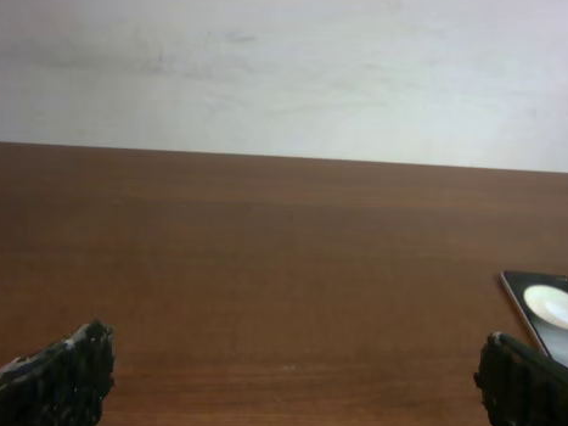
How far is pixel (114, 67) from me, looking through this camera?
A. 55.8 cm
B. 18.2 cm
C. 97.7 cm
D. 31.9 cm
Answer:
A
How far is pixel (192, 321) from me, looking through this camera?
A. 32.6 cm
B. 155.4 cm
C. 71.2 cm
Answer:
A
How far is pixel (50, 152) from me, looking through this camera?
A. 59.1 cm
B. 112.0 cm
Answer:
A
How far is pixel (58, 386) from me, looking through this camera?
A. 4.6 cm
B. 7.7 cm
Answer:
B
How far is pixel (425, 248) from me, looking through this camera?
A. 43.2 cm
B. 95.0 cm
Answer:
A
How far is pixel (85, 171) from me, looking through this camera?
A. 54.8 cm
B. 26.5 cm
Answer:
A
